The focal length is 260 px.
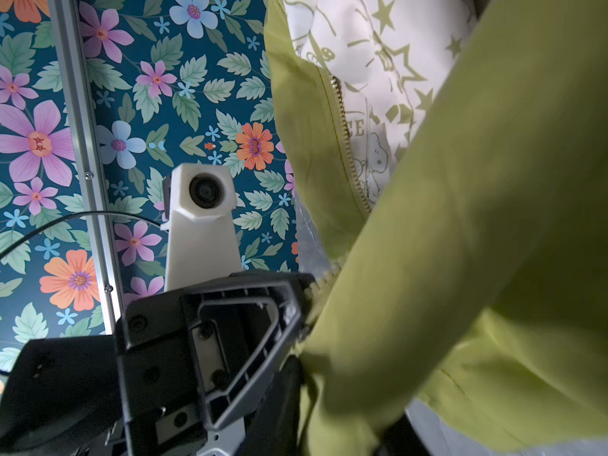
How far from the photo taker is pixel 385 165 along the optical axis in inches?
6.57

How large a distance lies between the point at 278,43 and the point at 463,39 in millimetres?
151

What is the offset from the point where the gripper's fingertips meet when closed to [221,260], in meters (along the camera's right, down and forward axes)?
(-0.060, -0.028, 0.077)

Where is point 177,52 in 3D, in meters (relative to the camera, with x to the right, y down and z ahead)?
(-0.259, -0.341, 0.543)

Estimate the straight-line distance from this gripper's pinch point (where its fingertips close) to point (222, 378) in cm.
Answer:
6.3

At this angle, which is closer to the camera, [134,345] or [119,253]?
[134,345]

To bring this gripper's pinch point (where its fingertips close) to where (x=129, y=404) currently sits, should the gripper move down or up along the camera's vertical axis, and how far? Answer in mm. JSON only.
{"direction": "down", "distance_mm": 28}

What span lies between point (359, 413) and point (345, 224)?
6.76 inches

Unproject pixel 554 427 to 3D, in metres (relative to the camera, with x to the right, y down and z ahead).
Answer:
(0.097, 0.073, 0.093)

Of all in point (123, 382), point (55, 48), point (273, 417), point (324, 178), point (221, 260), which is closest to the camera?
point (273, 417)

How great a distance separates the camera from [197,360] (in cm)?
13.2

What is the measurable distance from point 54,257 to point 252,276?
620 millimetres

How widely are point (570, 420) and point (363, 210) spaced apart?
0.153m

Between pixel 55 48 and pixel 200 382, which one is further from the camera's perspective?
pixel 55 48

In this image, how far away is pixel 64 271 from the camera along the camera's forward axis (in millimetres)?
550

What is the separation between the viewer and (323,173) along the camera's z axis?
8.54 inches

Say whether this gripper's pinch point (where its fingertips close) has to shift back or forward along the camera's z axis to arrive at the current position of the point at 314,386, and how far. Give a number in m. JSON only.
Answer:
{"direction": "back", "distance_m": 0.019}

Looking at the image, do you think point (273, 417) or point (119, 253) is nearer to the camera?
point (273, 417)

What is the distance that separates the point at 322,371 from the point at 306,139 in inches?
6.92

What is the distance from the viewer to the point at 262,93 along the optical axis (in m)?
0.605

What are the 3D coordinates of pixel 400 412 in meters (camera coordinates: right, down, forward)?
(0.026, 0.046, 0.067)

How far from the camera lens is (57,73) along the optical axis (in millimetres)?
492

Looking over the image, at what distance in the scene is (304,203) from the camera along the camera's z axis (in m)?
0.255

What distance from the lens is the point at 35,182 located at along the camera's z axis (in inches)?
20.13

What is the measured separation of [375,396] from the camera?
0.223 feet

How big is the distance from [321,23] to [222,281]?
124 millimetres

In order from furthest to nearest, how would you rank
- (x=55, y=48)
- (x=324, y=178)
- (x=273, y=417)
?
(x=55, y=48) > (x=324, y=178) > (x=273, y=417)
